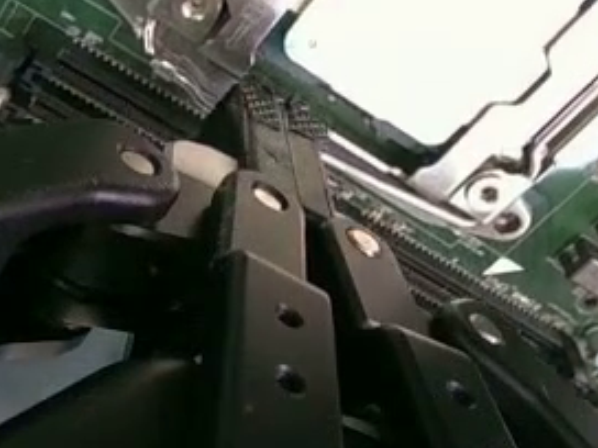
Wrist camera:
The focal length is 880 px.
- Looking at this photo, what's the depth of the spot at (304,413)? Give it in cm. Digits only.
= 8.0
- Who's closer to the camera, the spot at (337,247) or the spot at (561,218)?
= spot at (337,247)
- The spot at (429,440) and the spot at (416,328): which is further from the camera?
= spot at (416,328)
- Say the depth of the spot at (308,288). Give it in cm. Digits only.
= 10.1
- What's the length of the vector from the spot at (429,440) to the spot at (453,354)? Give it in cm. Digits only.
= 1.9
- Is distance camera to the spot at (453,354) smaller than 20 centimeters?
= yes
- Let me check the distance from the spot at (304,413) to the spot at (416,328). Give it in cm. Digits only.
= 3.7
